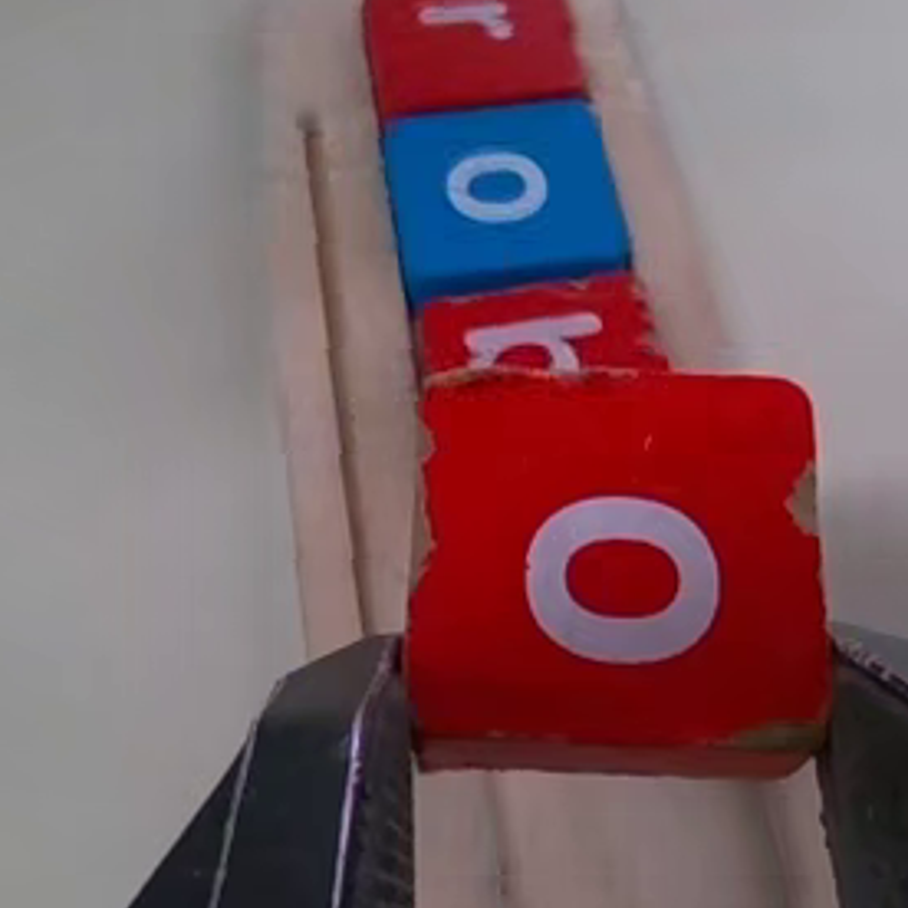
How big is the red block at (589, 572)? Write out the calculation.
Physical span ≈ 2.9 cm
Edges: (418, 568), (819, 578)
Apparent span = √((819 - 418)² + (578 - 568)²) = 401 px
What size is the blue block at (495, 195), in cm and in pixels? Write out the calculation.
Physical span ≈ 3.2 cm
Edges: (394, 214), (611, 175)
Apparent span = √((611 - 394)² + (214 - 175)²) = 220 px
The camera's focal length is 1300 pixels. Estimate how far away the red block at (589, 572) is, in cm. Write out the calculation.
Depth = focal length · physical span / apparent span = 1300 · 2.9 / 401 = 9.4 cm
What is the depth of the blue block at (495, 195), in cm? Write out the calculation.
Depth = focal length · physical span / apparent span = 1300 · 3.2 / 220 = 18.9 cm
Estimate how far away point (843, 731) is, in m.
0.090
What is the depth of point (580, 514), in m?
0.097
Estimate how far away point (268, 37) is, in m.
0.211
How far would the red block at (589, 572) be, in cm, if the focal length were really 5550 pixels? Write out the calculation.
Depth = focal length · physical span / apparent span = 5550 · 2.9 / 401 = 40.1 cm
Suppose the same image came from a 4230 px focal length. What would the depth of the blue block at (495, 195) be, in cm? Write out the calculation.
Depth = focal length · physical span / apparent span = 4230 · 3.2 / 220 = 61.5 cm
